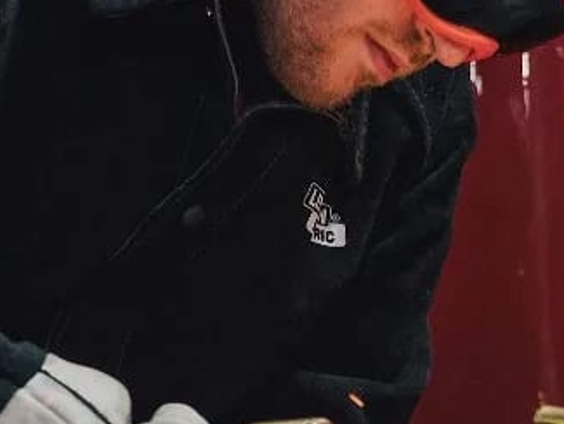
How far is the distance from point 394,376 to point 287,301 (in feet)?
0.71

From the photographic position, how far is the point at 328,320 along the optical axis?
1823 millimetres

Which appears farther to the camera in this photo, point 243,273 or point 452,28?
point 243,273

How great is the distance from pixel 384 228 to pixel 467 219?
0.40 metres

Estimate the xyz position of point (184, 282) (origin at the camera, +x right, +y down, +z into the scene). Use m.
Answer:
(-0.11, 0.08, 1.62)

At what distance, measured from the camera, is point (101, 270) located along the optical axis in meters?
1.56

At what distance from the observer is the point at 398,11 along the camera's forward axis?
4.84ft

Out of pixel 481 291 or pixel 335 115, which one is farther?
pixel 481 291

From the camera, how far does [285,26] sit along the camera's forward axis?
5.04ft

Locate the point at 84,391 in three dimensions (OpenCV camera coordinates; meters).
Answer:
(-0.17, 0.15, 1.21)

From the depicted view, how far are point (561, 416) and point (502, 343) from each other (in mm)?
1095

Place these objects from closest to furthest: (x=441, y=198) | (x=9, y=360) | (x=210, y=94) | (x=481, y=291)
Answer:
(x=9, y=360) < (x=210, y=94) < (x=441, y=198) < (x=481, y=291)

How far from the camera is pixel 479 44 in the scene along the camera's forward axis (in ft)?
4.65

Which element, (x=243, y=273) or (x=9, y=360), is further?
(x=243, y=273)

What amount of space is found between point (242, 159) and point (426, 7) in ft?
1.03

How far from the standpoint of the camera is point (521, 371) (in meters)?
2.11

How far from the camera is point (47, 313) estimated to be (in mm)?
1551

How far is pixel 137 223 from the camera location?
1.54 m

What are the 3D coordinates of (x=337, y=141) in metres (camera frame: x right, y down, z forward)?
(0.06, -0.08, 1.66)

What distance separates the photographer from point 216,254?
163cm

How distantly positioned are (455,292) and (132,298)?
0.72 metres

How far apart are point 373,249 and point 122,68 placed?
1.49 ft

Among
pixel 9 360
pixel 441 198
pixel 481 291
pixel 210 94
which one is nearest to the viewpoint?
pixel 9 360
